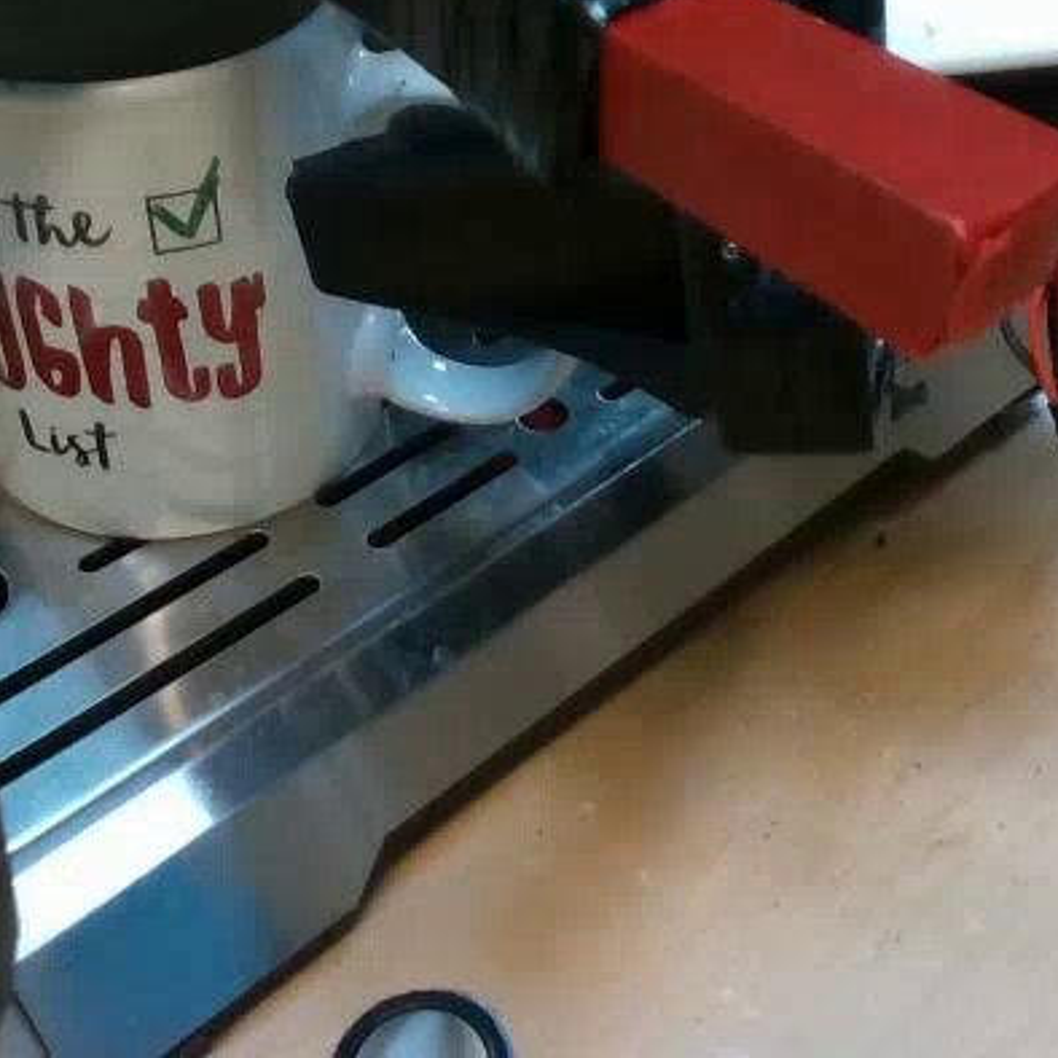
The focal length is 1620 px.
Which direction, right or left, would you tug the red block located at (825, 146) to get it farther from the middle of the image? right
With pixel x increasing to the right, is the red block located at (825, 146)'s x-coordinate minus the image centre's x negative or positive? positive
